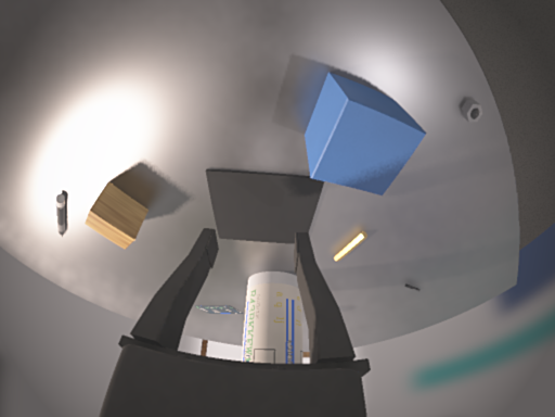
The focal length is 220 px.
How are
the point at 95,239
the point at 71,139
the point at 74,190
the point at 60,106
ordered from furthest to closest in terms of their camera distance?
the point at 95,239 → the point at 74,190 → the point at 71,139 → the point at 60,106

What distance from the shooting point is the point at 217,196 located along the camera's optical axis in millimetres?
158

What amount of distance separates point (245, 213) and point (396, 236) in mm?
145

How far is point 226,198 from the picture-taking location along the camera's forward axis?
15.9cm

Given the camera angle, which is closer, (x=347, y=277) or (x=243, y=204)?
(x=243, y=204)

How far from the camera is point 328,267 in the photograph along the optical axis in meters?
0.244

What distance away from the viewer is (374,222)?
0.180 metres

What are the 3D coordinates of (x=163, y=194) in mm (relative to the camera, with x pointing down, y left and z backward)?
(-11, 91, -161)

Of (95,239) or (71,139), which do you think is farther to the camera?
(95,239)

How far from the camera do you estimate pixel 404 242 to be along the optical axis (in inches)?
8.08

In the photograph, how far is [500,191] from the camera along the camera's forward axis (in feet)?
0.468

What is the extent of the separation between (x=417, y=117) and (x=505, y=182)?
144 mm

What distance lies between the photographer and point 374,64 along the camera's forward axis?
8.7cm

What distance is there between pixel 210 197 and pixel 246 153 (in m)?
0.047

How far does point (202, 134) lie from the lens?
4.79 inches

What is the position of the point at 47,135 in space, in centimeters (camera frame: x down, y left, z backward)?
(-6.2, 19.4, -10.7)

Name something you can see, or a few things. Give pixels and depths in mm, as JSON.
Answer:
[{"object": "marker", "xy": [61, 213], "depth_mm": 169}, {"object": "tile", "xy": [262, 204], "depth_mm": 164}, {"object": "block", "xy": [359, 137], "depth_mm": 79}, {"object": "nut", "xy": [474, 114], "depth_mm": 93}, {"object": "bottle", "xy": [273, 319], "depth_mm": 213}, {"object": "card", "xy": [218, 310], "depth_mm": 398}]

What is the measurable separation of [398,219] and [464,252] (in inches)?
6.70
